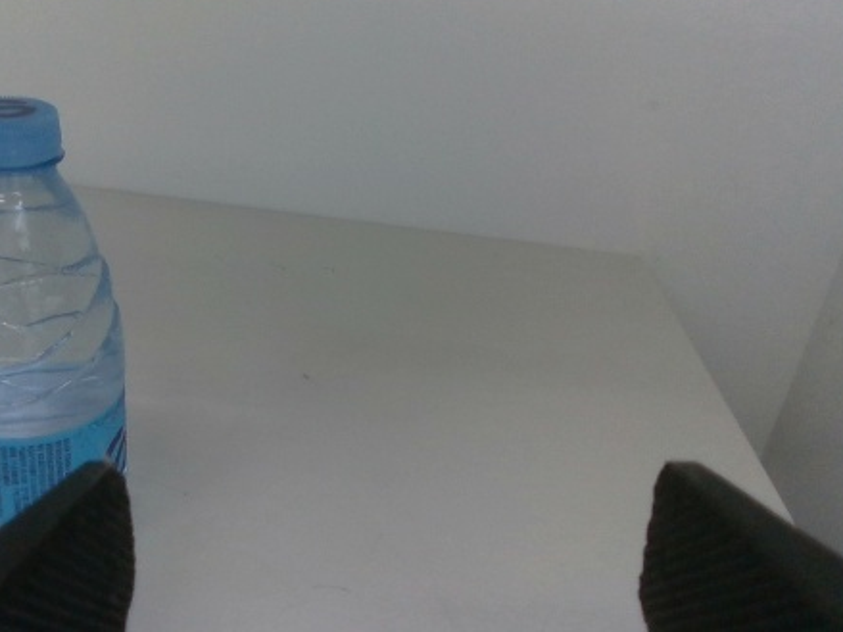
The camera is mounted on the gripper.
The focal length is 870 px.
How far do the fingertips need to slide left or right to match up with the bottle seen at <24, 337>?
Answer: left 112 mm
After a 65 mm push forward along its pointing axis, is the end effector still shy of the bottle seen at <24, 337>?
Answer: yes
